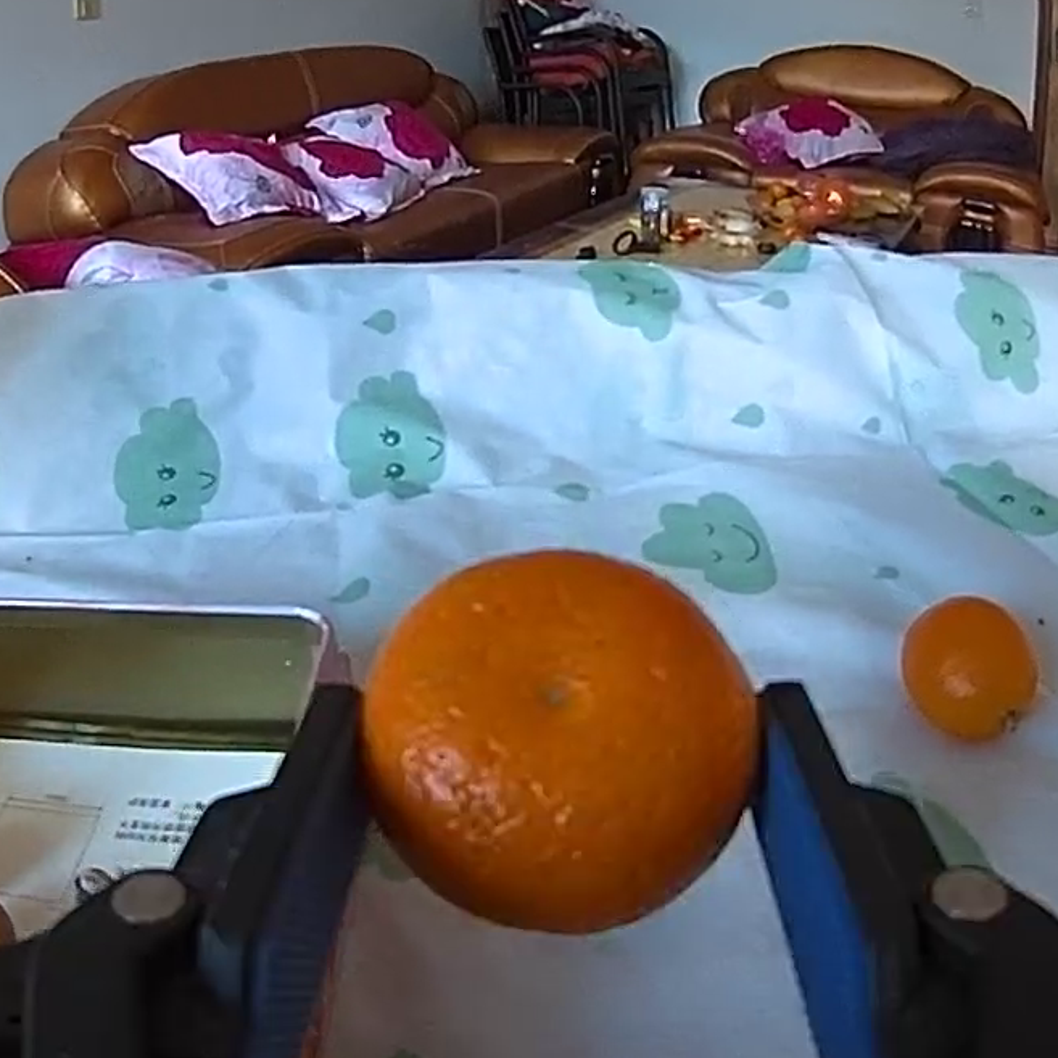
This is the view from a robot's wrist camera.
<question>How far should the jaws open to grab the large orange located at [556, 712]? (Unit: cm)</question>
<answer>Roughly 4.2 cm</answer>
<question>What's the range from the camera to the large orange located at [556, 712]? (Unit: cm)</question>
<answer>Roughly 9.9 cm</answer>
<question>From this vantage point, how far off is the small orange mandarin located at [968, 654]? (Unit: cm)</question>
<answer>Roughly 23.4 cm</answer>
